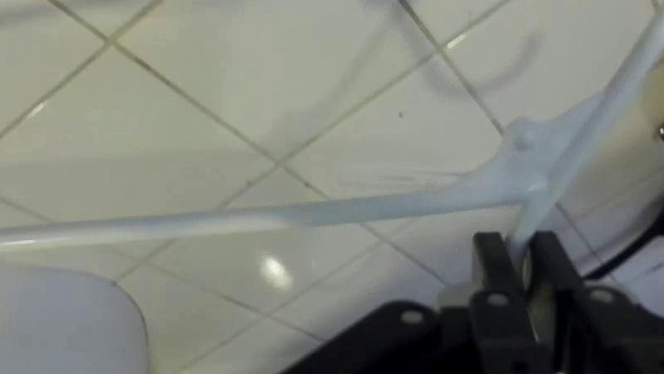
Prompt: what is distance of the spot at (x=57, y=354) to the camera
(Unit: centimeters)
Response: 34.9 cm

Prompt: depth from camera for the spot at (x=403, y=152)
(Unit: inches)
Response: 14.7 in

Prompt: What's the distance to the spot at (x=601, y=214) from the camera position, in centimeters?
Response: 47.0 cm

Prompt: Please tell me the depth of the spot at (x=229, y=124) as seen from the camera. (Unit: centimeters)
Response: 33.2 cm

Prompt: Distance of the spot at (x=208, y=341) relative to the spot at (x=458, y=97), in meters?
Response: 0.272 m

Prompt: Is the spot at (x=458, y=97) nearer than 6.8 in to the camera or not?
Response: no

